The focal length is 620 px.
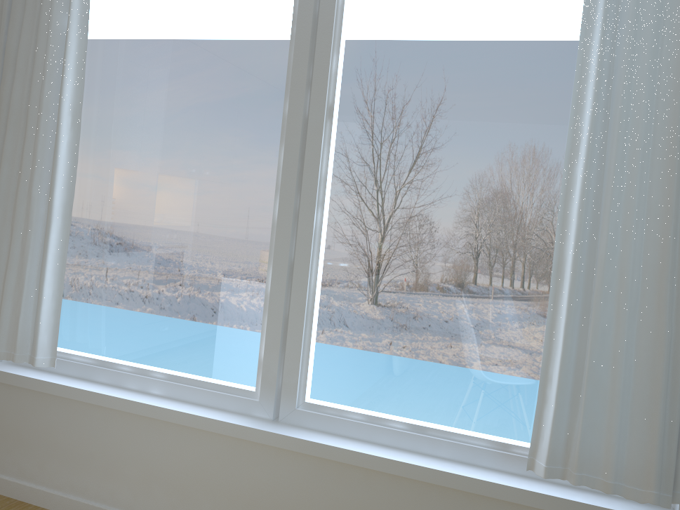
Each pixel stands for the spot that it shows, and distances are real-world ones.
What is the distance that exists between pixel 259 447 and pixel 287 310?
20.4 inches

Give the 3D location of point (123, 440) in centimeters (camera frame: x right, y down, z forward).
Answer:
(-88, 75, 257)

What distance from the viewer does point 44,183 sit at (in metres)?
2.59

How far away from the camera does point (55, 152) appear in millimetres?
2544

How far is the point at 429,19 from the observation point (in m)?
2.21

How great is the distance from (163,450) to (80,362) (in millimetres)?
569

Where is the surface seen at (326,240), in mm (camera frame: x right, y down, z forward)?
(-51, -57, 2362)

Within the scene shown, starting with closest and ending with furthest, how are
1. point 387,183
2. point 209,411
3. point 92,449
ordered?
point 387,183 → point 209,411 → point 92,449

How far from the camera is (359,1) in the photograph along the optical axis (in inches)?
90.2

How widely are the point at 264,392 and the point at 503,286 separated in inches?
39.0

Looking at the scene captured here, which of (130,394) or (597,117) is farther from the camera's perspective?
(130,394)

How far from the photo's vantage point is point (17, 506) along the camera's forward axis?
2682 millimetres

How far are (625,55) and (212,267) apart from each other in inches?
65.7

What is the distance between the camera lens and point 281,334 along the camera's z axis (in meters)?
2.40

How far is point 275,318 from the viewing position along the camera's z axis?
2403mm

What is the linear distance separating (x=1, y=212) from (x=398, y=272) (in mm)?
1688

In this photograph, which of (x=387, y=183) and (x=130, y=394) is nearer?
(x=387, y=183)

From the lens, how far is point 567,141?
1970mm

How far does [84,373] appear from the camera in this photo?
269 centimetres

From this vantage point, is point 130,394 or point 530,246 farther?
point 130,394

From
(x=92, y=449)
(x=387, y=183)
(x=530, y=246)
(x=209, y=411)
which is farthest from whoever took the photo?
(x=92, y=449)

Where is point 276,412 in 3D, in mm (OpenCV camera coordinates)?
(-247, 605, 2443)

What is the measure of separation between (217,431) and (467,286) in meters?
1.08
